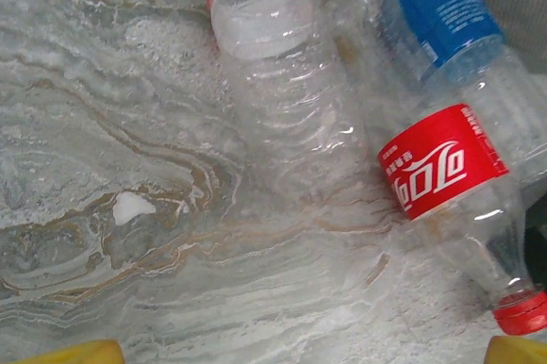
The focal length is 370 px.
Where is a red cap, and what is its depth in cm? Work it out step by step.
Location: (525, 318)
Edge pixels: (521, 303), (532, 332)
Size in pixels = √((532 - 521)² + (332 - 303)²) = 31 px
Physical size ≈ 1.6 cm
Depth = focal length × physical size / size in pixels = 370 × 1.6 / 31 = 19.1 cm
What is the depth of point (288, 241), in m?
0.220
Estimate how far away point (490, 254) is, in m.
0.199
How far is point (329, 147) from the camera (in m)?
0.247
